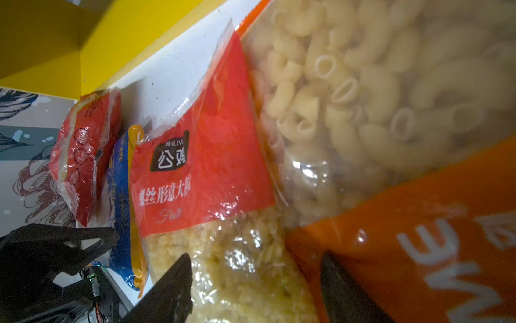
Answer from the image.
(1) Where do I need to move, side to side and up and down, to be pointing at the orange bag at (423, 245) in meters?
Solution: Right by 0.057 metres, up by 0.036 metres
(2) Please report the distance between the lens and the orange bag at (423, 245). (Unit: meters)
Solution: 0.062 metres
